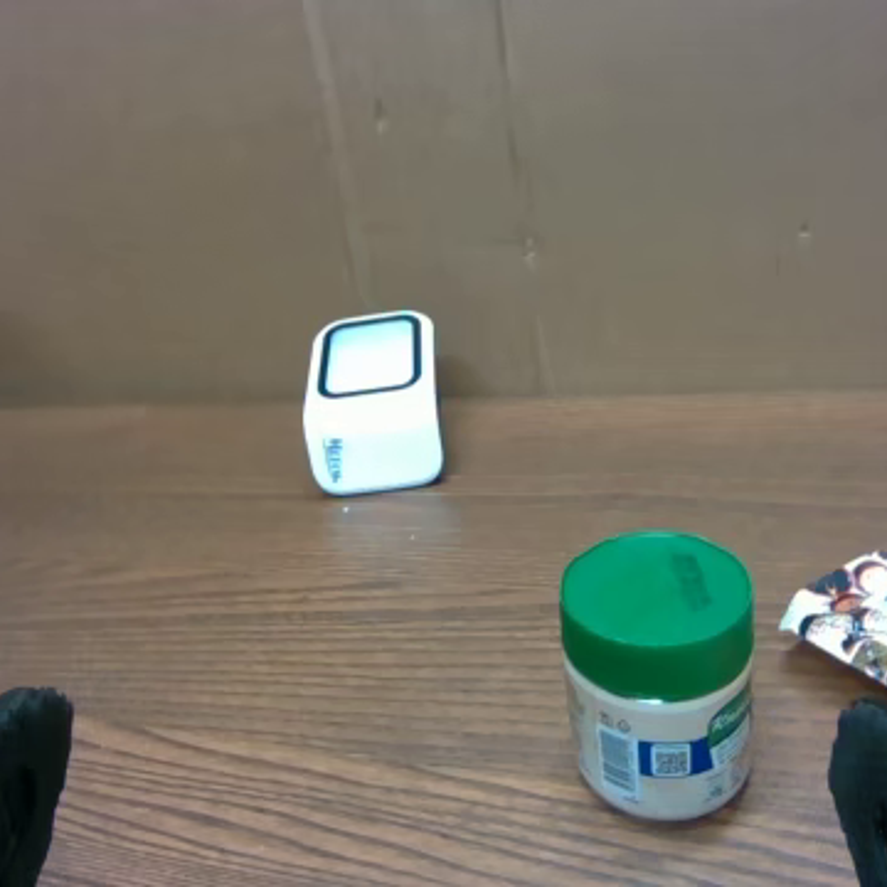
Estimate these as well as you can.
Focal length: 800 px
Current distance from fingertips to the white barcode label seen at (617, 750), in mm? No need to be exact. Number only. 200
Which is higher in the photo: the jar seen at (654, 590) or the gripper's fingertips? The jar seen at (654, 590).
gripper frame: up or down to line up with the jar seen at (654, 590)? down
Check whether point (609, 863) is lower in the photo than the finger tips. Yes.
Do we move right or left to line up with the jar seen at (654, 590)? right
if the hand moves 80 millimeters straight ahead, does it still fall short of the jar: Yes.
